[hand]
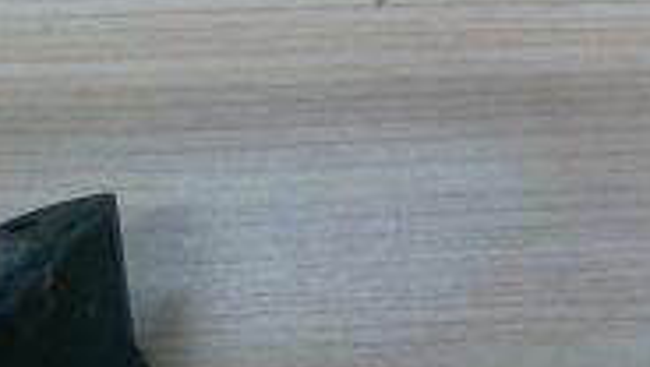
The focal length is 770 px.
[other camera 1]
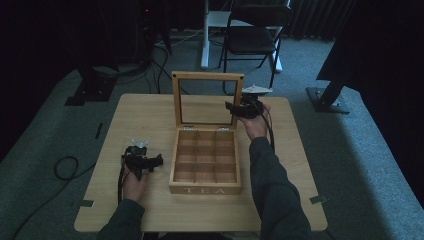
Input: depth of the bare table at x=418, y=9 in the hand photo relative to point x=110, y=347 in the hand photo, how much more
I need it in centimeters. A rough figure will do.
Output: Something like 4cm.
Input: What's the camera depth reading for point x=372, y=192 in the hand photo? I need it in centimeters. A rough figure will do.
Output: 11cm or so.
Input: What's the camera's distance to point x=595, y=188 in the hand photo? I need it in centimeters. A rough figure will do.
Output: About 11cm from the camera.
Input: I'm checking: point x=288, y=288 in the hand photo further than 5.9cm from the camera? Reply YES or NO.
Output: YES
